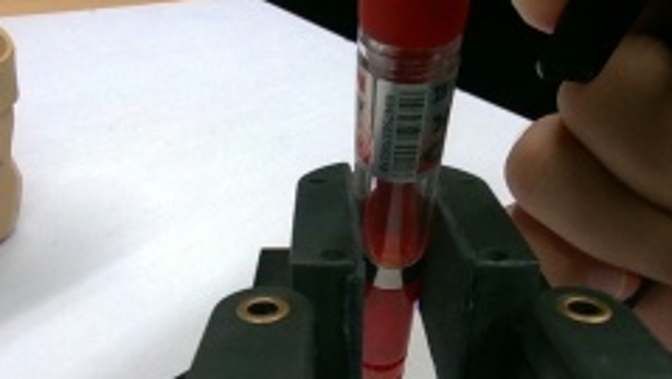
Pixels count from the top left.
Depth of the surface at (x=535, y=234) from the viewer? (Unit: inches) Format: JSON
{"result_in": 5.7}
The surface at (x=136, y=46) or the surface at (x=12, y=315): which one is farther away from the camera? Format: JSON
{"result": "surface at (x=136, y=46)"}
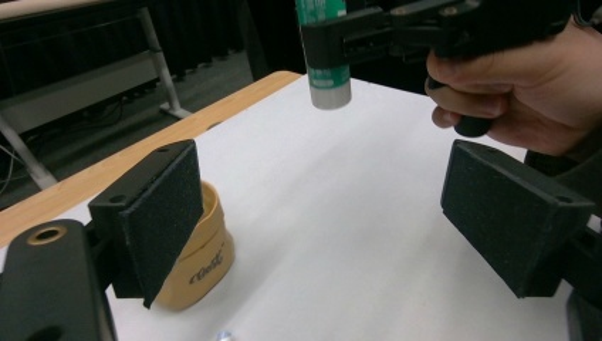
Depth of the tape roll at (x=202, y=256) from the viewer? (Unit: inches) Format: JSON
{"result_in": 9.4}
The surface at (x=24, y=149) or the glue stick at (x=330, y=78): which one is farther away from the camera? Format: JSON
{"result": "surface at (x=24, y=149)"}
